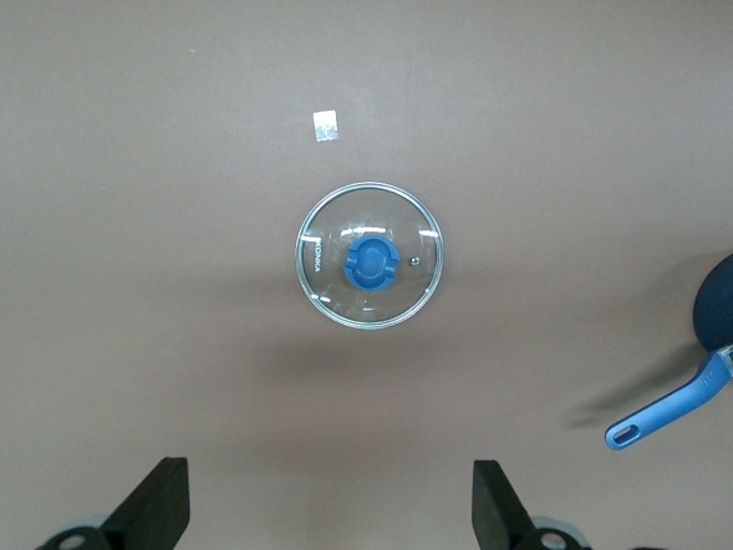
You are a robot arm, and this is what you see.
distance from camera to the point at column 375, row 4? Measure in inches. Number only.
19.9
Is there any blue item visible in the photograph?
Yes, there is.
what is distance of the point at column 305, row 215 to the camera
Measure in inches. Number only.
21.7
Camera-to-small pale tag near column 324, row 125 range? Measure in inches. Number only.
20.9
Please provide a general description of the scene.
A round, transparent lid with a blue knob lies near the centre of a plain greyish-beige surface, with a small pale tag above it. At the right edge, part of a dark, rounded object with a blue handle is visible. Two black gripper fingers extend into view from the bottom of the image.
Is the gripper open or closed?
It is open.
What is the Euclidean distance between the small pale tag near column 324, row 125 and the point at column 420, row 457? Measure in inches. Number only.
17.0
